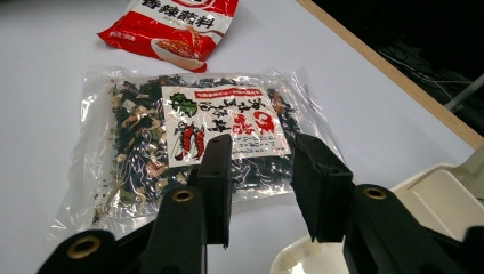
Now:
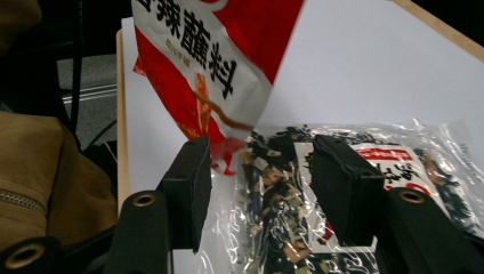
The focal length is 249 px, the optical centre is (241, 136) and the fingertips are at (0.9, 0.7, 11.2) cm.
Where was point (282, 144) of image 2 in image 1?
[151, 89]
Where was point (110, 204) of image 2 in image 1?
out of view
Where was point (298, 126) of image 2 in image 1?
[169, 75]
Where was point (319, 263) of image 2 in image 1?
[175, 174]
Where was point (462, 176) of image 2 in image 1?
[301, 107]
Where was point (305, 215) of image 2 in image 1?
[166, 140]
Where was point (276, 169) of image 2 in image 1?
[143, 108]
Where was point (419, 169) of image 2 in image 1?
[267, 102]
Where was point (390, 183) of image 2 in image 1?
[243, 112]
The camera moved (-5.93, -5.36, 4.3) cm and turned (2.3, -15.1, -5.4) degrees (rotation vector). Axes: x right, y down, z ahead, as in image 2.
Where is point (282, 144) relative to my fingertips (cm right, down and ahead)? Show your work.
Match in image 1: (151, 89)
Lens distortion: small
Corrected for the turn = (151, 89) rotated by (-2.3, 15.1, 5.4) degrees = (224, 97)
Parallax in x = 224 − 282 = -58 px
Pixels from centre = 224 − 241 = -17 px
Depth = (focal length × move right − pixels from centre × move ahead) ÷ parallax = (249 × (-5.93) − (-17) × 4.3) ÷ (-58) = (-1476.57 − (-73.1)) ÷ (-58) = -1403.47 ÷ (-58) = 24.2 cm
Right of the camera = (x − centre x) × depth ÷ focal length = (282 − 241) × 24.2 ÷ 249 = 4.0 cm
Down from the camera = (y − centre y) × depth ÷ focal length = (144 − 136) × 24.2 ÷ 249 = 0.8 cm
Offset = (right, down, depth) − fingertips = (4.0, 0.8, 24.2) − (0.9, 0.7, 11.2) = (3.1, 0.1, 13.0) cm
Would closing now pinch that exact spot? no
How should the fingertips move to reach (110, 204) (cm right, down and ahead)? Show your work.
Match in image 1: out of view, so can't triangulate
Depth by eye ≈ 24.9 cm
Right of the camera ≈ -13.3 cm
Down from the camera ≈ 6.9 cm
Offset = (right, down, depth) − fingertips = (-13.3, 6.9, 24.9) − (0.9, 0.7, 11.2) = (-14.2, 6.2, 13.7) cm
Would closing now pinch that exact spot? no
